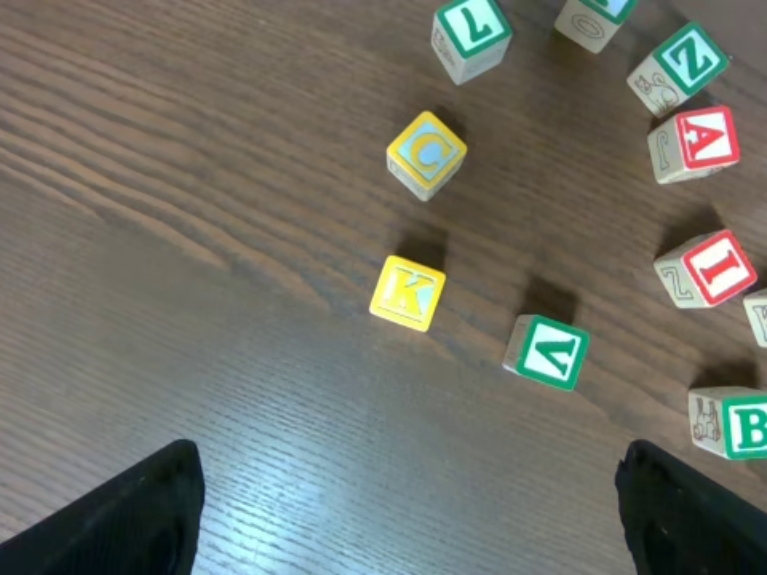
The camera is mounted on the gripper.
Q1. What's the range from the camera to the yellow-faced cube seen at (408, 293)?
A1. 251 millimeters

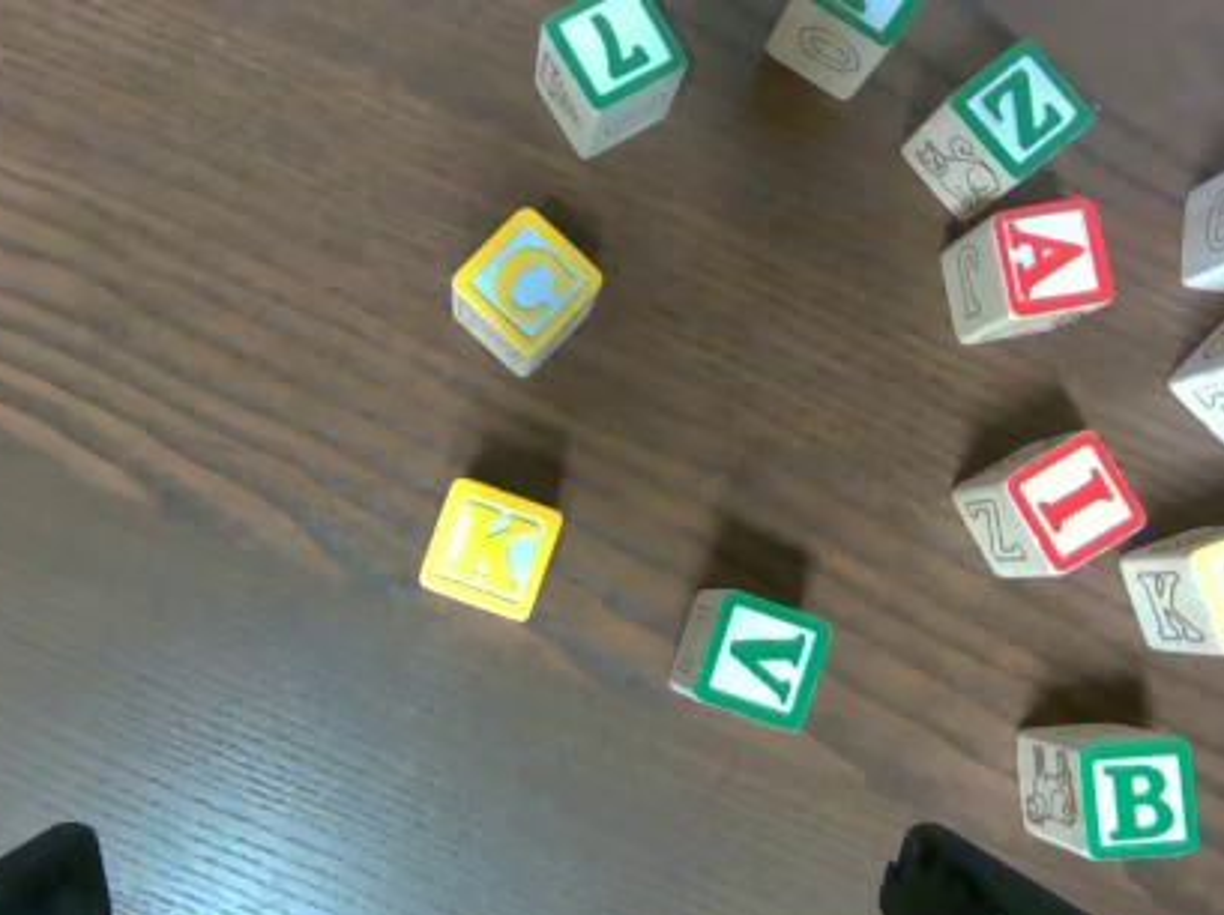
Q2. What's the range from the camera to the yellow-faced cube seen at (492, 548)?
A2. 251 millimeters

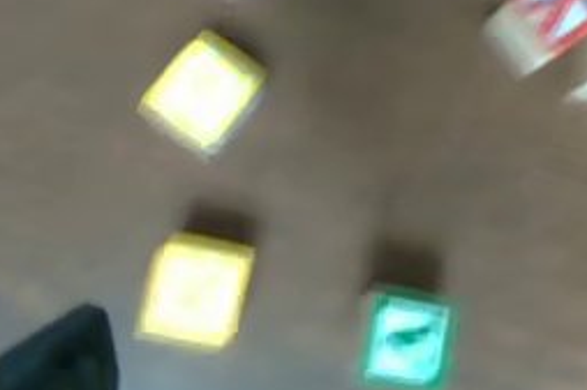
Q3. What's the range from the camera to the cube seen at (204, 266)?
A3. 259 millimeters

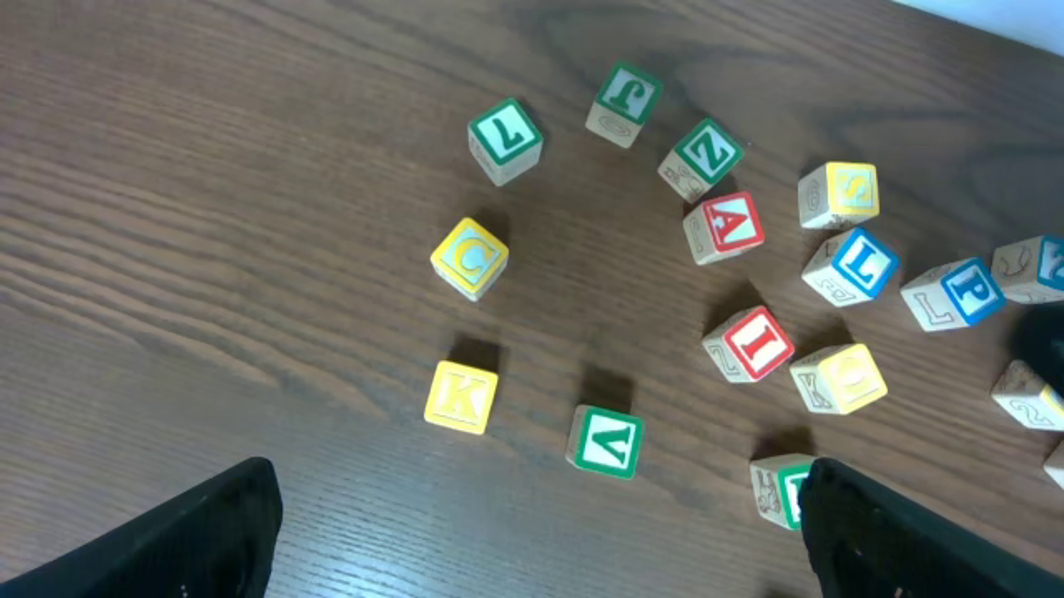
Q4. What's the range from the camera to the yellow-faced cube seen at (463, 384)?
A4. 263 millimeters

